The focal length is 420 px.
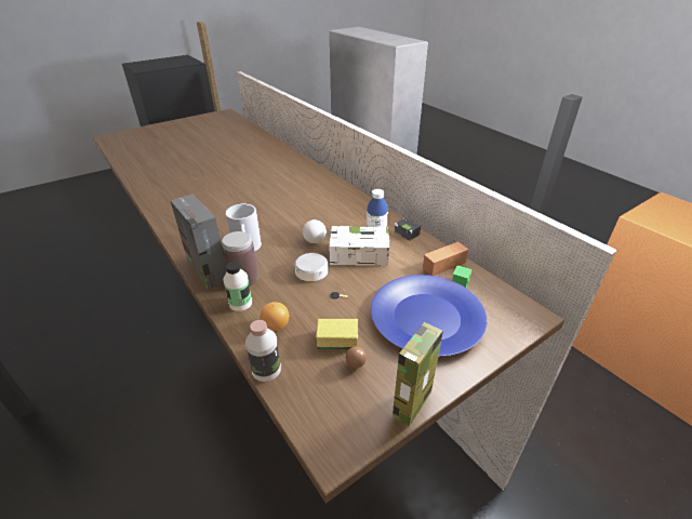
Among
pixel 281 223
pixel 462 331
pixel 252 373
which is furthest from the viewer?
pixel 281 223

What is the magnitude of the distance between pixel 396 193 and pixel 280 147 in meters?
0.621

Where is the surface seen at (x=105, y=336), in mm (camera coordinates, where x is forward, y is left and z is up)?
(2149, 1217, -391)

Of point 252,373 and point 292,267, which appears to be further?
point 292,267

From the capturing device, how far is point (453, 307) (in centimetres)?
100.5

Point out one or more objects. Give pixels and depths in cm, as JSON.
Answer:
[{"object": "box", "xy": [200, 239], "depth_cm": 98.4}, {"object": "bottle", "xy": [237, 288], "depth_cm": 96.3}, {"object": "sponge", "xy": [336, 333], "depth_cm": 89.5}, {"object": "jar", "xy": [241, 253], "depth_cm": 100.4}]

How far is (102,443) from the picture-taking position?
169.3cm

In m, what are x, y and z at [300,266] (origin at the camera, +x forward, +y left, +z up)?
(1.083, 0.117, -0.018)

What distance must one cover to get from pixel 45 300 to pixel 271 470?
169.1 cm

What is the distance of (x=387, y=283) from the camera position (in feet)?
3.445

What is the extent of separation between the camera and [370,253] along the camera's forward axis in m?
1.117

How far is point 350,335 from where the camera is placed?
890mm

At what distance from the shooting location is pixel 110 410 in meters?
1.813

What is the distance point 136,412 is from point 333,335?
1349 millimetres

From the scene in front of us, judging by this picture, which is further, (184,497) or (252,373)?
(184,497)

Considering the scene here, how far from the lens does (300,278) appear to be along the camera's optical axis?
42.89 inches

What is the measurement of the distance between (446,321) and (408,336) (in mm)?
104

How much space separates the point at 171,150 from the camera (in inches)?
69.55
